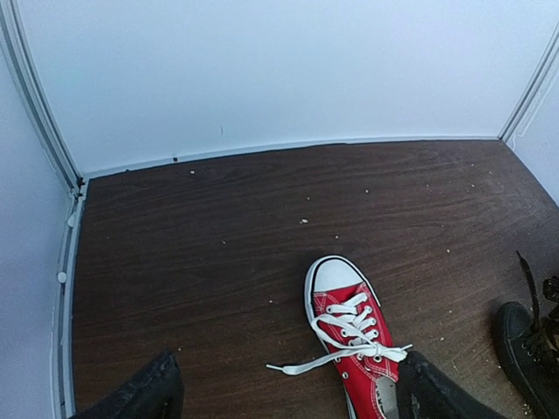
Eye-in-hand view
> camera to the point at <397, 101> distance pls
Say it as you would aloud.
five hundred seventy-three millimetres
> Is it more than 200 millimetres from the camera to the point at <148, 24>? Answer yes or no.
yes
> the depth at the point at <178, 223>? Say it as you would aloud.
four hundred twenty-three millimetres
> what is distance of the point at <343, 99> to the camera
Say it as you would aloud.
five hundred thirty-six millimetres
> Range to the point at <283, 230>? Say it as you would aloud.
four hundred thirty-seven millimetres
